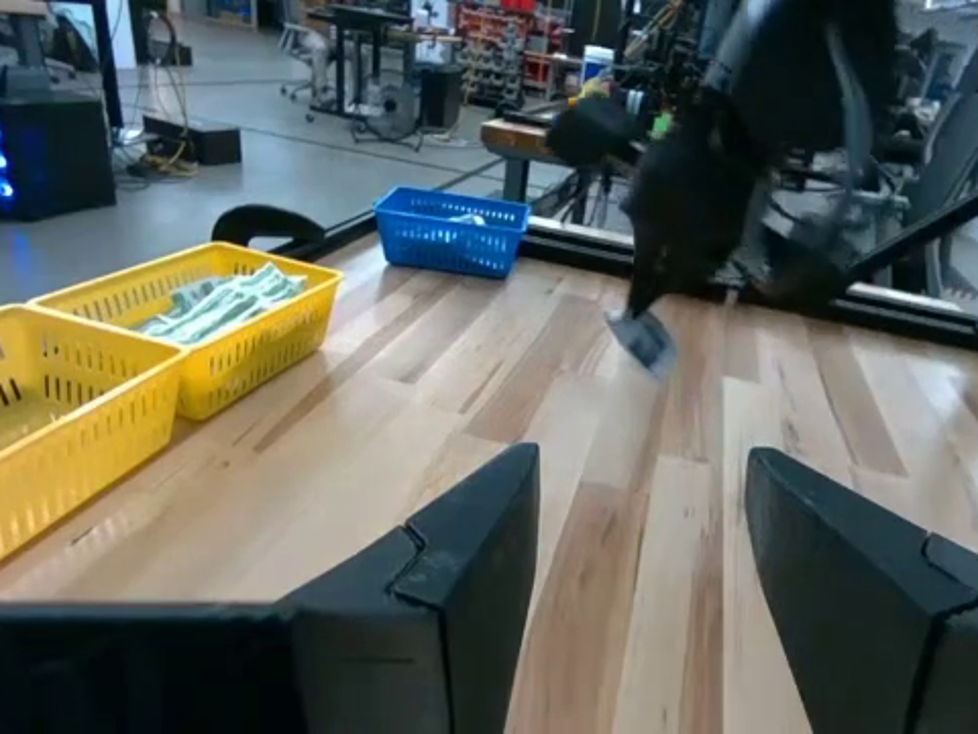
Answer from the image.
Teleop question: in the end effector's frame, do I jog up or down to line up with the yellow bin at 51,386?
down
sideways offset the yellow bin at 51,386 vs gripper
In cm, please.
31.9 centimeters left
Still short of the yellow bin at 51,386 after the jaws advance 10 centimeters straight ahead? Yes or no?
yes
